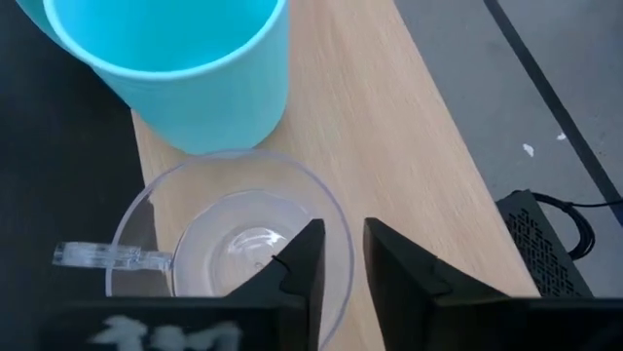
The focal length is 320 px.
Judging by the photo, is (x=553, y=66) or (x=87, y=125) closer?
(x=87, y=125)

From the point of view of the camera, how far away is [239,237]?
0.564 ft

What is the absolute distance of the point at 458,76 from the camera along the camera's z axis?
4.516ft

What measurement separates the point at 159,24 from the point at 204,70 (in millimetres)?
81

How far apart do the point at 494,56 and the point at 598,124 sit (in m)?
0.529

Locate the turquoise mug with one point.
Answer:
(175, 67)

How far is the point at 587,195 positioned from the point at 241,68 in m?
1.617

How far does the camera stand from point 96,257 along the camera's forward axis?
0.555 ft

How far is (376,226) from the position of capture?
92mm

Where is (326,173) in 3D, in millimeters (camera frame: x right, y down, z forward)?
(8, -2, 190)

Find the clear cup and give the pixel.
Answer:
(234, 234)

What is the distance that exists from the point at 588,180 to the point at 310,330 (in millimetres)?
1661

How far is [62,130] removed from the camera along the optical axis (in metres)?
0.196

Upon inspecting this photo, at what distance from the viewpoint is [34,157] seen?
19.1 cm

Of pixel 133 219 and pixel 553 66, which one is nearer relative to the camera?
pixel 133 219

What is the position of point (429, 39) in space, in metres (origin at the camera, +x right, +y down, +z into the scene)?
(0.526, -0.624, 1.423)

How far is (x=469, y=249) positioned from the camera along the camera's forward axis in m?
0.178

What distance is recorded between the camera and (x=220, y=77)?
111mm

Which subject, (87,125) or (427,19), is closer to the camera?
(87,125)
